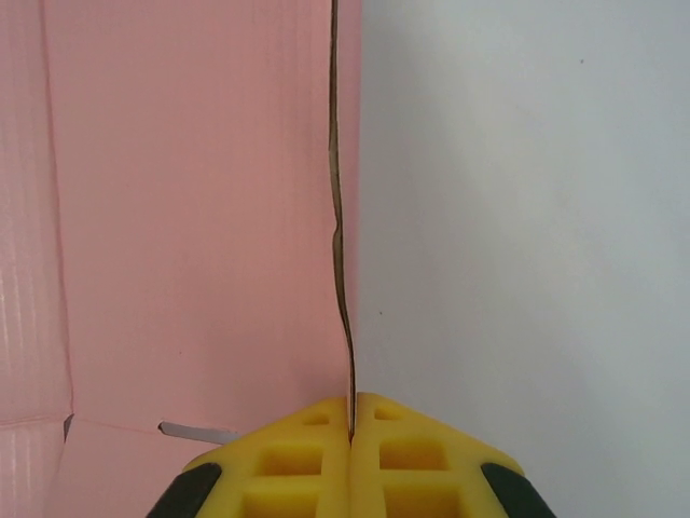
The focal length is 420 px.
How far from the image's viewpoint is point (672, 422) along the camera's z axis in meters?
0.23

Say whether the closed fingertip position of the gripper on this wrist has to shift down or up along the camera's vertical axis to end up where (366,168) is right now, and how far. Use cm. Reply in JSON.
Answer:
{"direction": "up", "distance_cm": 7.9}

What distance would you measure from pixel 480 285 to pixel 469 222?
33 millimetres

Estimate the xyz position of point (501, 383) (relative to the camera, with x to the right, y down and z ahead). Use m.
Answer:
(0.074, 0.060, 0.201)

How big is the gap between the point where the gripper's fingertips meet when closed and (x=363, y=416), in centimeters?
1.4

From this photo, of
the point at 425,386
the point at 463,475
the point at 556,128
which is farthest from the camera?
the point at 556,128

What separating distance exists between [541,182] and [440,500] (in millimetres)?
220

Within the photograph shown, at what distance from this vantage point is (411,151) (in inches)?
8.55

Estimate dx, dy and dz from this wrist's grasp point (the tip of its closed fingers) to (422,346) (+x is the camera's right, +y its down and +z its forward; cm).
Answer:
(3.3, 0.5, 9.9)

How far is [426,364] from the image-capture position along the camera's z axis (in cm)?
19.1

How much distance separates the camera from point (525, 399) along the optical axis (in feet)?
0.67

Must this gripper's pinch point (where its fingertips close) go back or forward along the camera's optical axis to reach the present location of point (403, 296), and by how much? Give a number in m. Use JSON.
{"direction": "forward", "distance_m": 0.102}

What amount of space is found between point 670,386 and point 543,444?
94 mm

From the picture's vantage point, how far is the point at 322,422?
0.08 meters

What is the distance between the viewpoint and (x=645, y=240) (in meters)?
0.26

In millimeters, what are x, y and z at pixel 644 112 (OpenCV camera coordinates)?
(203, -99, 285)

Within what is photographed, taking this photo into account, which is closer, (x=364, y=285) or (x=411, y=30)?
(x=364, y=285)

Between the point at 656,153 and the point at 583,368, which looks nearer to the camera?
the point at 583,368

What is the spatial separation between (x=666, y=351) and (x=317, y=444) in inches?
9.93

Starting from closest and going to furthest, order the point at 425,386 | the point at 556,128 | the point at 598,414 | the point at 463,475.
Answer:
the point at 463,475 < the point at 425,386 < the point at 598,414 < the point at 556,128

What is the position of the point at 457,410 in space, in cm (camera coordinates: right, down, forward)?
(5.0, 6.9, 19.0)

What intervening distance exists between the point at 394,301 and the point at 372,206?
46mm

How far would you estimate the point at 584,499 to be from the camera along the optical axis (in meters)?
0.20

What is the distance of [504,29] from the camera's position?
26.2 centimetres

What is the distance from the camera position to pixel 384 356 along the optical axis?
0.19m

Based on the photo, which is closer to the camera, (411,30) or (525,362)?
(525,362)

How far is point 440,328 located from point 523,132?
0.430 feet
